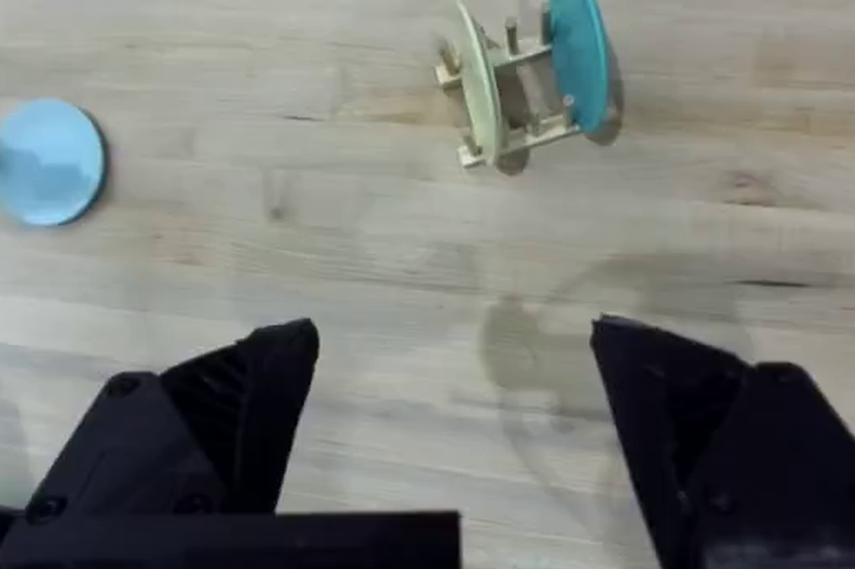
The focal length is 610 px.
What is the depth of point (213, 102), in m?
0.535
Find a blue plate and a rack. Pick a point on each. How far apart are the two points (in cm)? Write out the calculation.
Blue plate: pixel (48, 161), depth ≈ 55.6 cm
Rack: pixel (513, 92), depth ≈ 49.2 cm
Difference in the image plane ≈ 42.1 cm
Depth difference = 55.6 - 49.2 = 6.4 cm
Distance = √(difference in the image plane² + depth difference²) = √(42.1² + 6.4²) = 42.6 cm
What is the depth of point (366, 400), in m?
0.510
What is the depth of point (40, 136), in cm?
55.7
